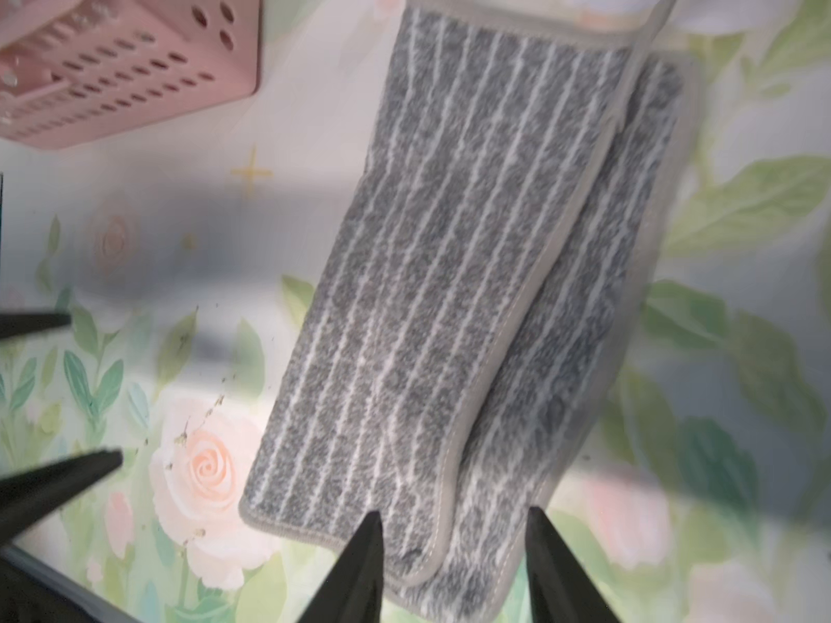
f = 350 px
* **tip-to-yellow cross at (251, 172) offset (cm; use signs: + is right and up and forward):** [-12.1, +6.7, +16.9]
